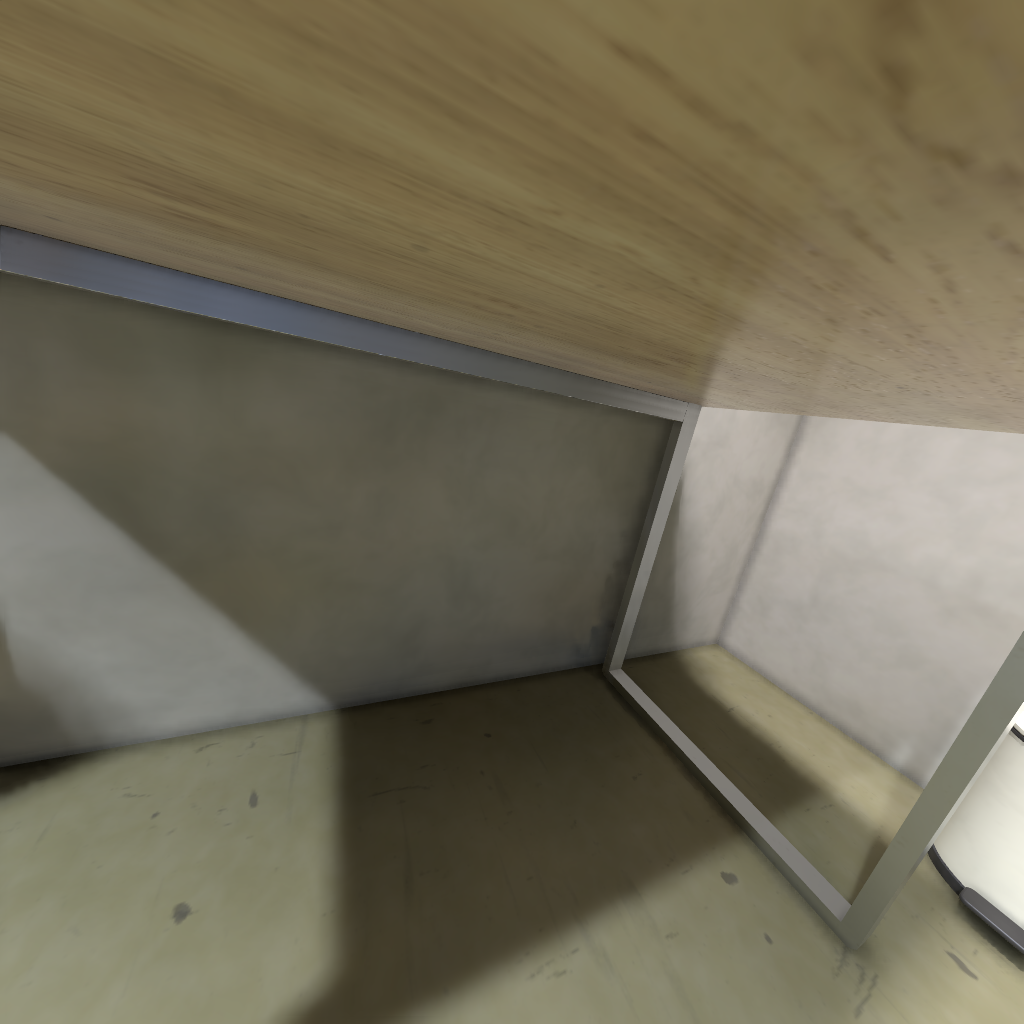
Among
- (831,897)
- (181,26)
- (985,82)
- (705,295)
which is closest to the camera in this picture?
(985,82)

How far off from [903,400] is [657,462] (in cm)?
60.1

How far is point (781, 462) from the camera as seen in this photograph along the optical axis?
1.29 meters

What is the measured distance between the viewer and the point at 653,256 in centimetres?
21.1

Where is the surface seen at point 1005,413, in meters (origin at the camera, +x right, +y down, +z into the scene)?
(0.567, -0.113, 0.426)

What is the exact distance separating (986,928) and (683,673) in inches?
27.03

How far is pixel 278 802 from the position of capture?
672 millimetres

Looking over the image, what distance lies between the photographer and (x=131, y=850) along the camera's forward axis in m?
0.57

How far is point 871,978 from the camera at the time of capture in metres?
0.59

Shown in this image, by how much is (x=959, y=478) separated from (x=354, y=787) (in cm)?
158.9

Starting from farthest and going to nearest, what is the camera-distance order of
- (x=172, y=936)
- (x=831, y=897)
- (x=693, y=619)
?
(x=693, y=619) → (x=831, y=897) → (x=172, y=936)

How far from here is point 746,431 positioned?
116.8 cm

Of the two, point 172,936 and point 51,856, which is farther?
point 51,856

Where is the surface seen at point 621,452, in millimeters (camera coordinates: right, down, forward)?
(293, -159, 990)

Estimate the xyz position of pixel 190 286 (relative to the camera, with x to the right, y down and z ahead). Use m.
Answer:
(-0.440, -0.309, 0.507)

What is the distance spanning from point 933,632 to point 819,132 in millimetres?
1394

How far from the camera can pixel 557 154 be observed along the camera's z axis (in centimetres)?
14.3

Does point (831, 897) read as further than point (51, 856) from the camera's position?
Yes

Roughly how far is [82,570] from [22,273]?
0.43 meters

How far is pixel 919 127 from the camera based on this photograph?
0.10m

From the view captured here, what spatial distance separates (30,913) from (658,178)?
3.374 feet

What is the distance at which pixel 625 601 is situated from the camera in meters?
1.11
